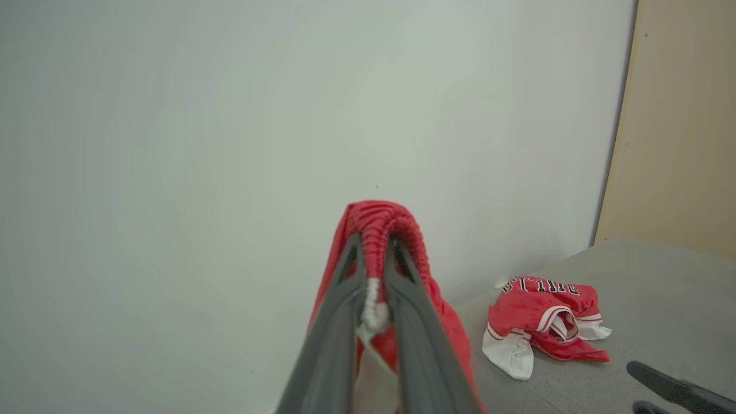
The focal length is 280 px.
Along the camera's viewing axis, the shorts at x=376, y=227 is 93 mm out.
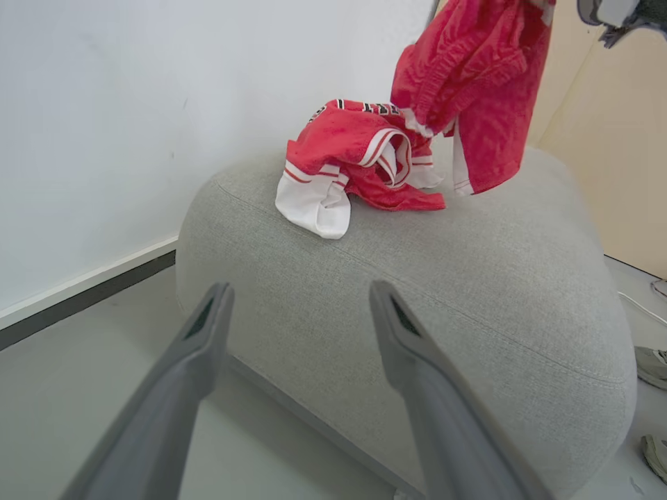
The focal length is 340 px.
Along the camera's viewing axis, the spot at pixel x=493, y=204 is 482 mm out.
